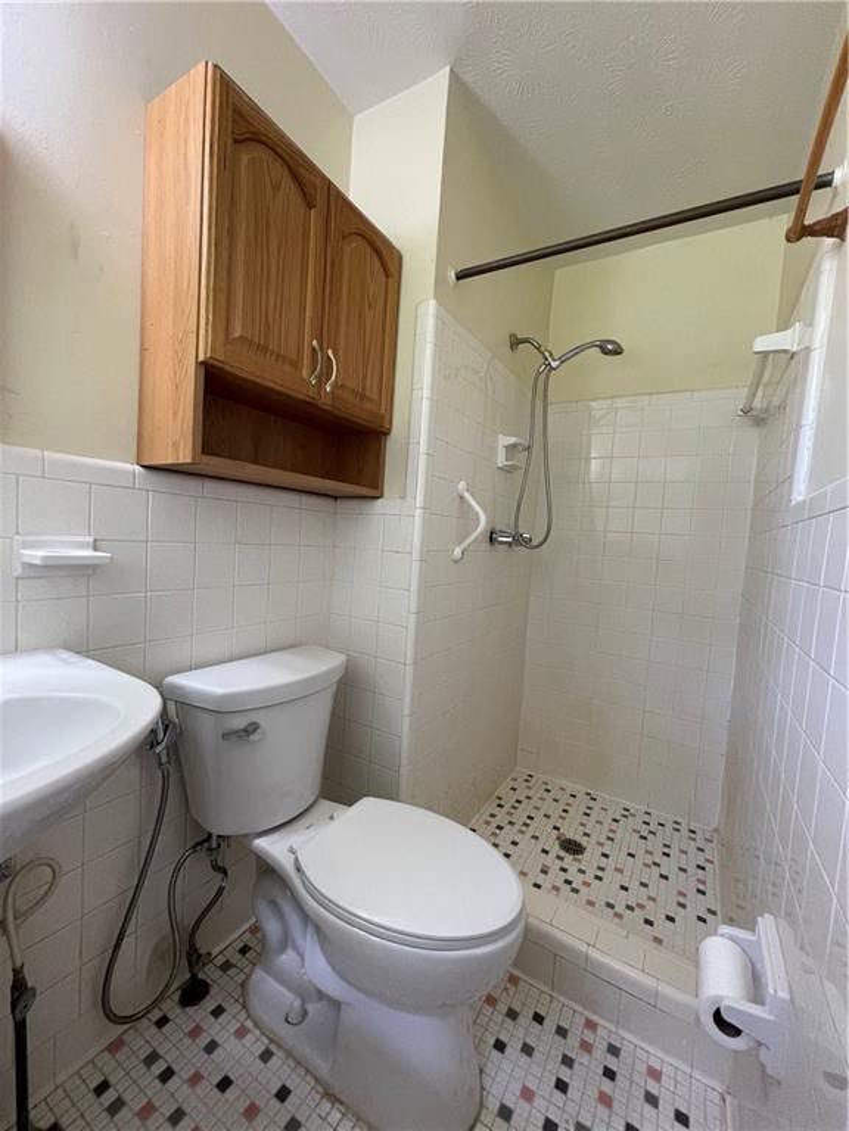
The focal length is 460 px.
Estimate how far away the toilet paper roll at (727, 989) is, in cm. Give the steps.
Opposite edges: (725, 937), (725, 1047)
True size ≈ 15.3 cm
Apparent size = 1047 - 937 = 110 px
Depth = focal length · true size / apparent size = 460 · 15.3 / 110 = 64.0 cm
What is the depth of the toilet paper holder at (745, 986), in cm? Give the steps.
Opposite edges: (758, 918), (781, 1078)
True size ≈ 21.3 cm
Apparent size = √((781 - 758)² + (1078 - 918)²) = 162 px
Depth = focal length · true size / apparent size = 460 · 21.3 / 162 = 60.5 cm
